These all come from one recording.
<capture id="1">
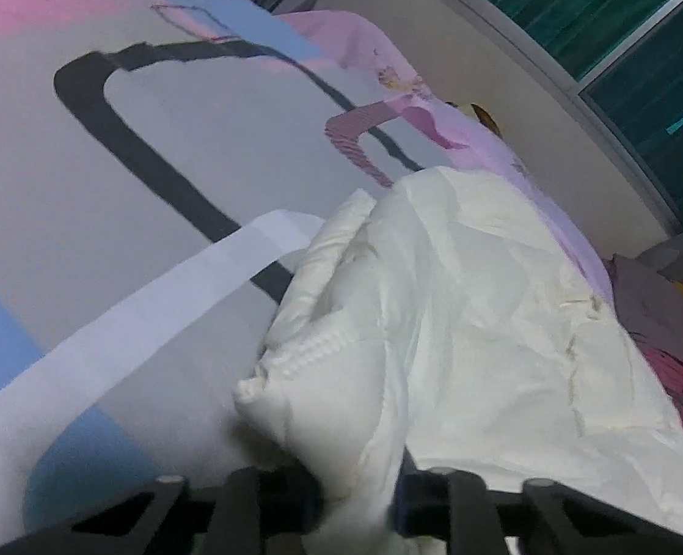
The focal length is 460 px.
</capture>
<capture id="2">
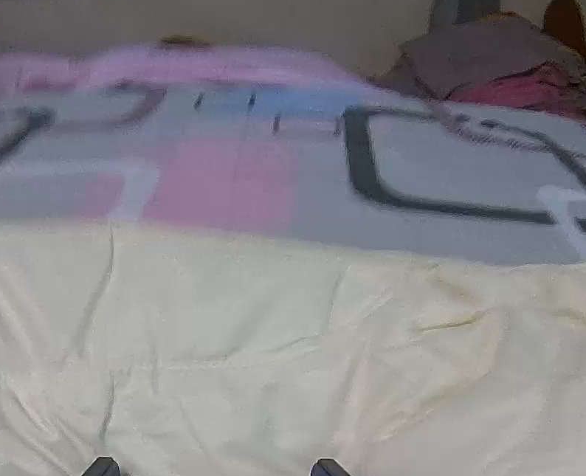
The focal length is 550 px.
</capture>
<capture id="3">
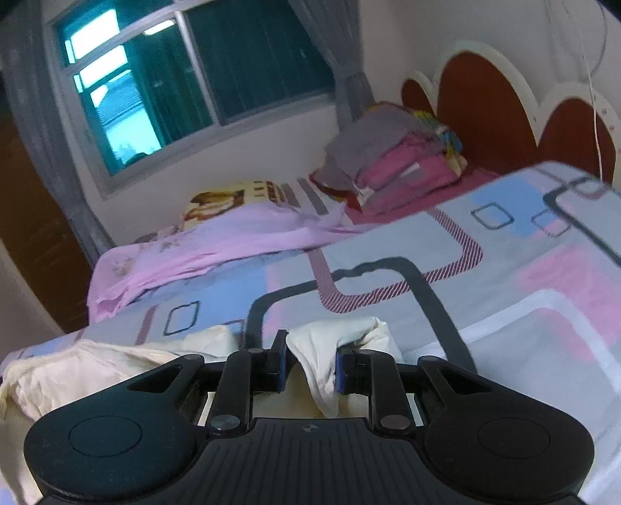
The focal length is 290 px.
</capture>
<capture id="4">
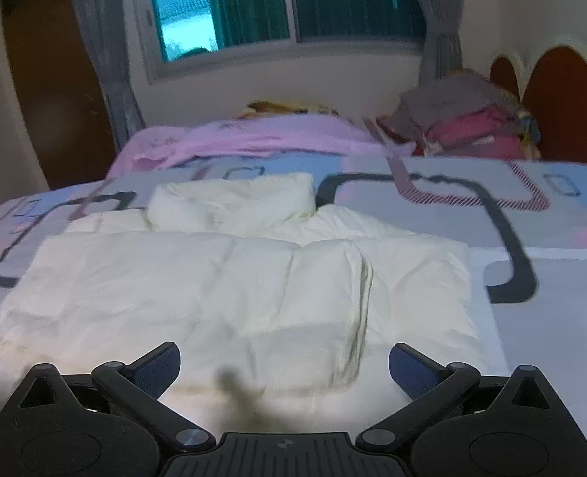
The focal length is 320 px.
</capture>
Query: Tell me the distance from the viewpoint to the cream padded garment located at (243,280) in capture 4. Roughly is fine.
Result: The cream padded garment located at (243,280) in capture 4 is at a depth of 0.24m.
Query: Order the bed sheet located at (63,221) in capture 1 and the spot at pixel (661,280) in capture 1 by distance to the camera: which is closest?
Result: Of the bed sheet located at (63,221) in capture 1 and the spot at pixel (661,280) in capture 1, the shallower in depth is the bed sheet located at (63,221) in capture 1.
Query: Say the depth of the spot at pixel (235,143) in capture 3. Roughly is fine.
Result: The distance from the camera to the spot at pixel (235,143) in capture 3 is 1.53m.
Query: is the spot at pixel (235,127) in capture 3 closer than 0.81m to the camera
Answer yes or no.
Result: No
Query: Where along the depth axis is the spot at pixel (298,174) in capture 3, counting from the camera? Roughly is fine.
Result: From where the picture was taken, the spot at pixel (298,174) in capture 3 is about 1.70m away.
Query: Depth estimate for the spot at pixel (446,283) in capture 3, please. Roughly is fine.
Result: Seen from the camera, the spot at pixel (446,283) in capture 3 lies at a depth of 0.35m.
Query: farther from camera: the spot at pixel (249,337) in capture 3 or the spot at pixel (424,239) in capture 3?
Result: When the spot at pixel (249,337) in capture 3 and the spot at pixel (424,239) in capture 3 are compared by camera distance, the farther is the spot at pixel (424,239) in capture 3.
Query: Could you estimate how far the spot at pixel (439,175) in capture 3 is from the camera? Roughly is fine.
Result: The camera sees the spot at pixel (439,175) in capture 3 at a depth of 1.06m.
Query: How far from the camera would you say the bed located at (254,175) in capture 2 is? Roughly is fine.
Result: The estimated depth of the bed located at (254,175) in capture 2 from the camera is 0.43m.
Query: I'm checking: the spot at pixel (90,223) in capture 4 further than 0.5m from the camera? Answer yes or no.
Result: No
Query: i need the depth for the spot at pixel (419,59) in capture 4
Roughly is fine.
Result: Relative to the camera, the spot at pixel (419,59) in capture 4 sits at a depth of 1.48m.
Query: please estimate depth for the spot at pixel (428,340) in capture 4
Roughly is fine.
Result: From where the picture was taken, the spot at pixel (428,340) in capture 4 is about 0.19m away.
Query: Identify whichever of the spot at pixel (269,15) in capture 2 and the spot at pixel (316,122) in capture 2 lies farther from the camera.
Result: Of the spot at pixel (269,15) in capture 2 and the spot at pixel (316,122) in capture 2, the more remote from the camera is the spot at pixel (269,15) in capture 2.
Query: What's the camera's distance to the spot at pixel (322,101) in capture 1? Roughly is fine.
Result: Relative to the camera, the spot at pixel (322,101) in capture 1 sits at a depth of 0.38m.
